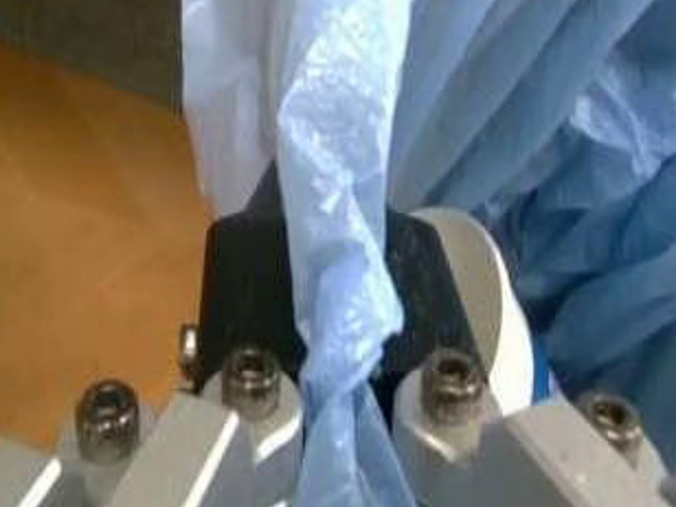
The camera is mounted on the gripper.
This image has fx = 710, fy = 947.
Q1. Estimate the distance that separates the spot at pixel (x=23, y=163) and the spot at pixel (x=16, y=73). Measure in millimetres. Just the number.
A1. 126

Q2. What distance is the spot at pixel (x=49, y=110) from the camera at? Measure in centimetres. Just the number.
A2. 101.6

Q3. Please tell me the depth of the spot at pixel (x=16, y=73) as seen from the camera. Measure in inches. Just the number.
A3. 39.9

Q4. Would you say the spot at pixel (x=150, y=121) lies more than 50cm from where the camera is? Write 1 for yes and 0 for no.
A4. 1

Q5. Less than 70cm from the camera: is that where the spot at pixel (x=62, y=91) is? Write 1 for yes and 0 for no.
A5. 0

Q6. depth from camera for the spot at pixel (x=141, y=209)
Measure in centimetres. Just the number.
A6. 102.7

